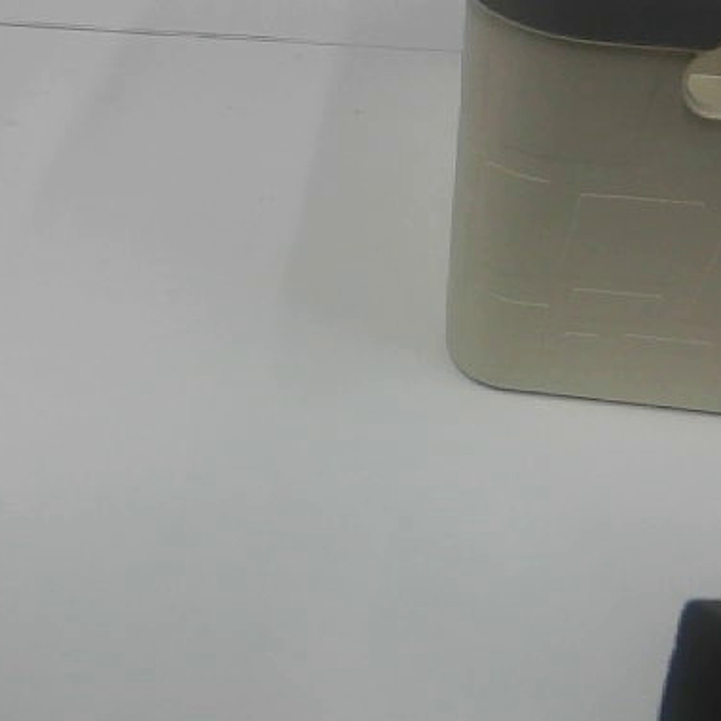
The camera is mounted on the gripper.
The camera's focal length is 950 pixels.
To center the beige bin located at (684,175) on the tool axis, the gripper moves 14.3 cm right and 3.2 cm up.
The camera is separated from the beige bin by 35.1 cm.
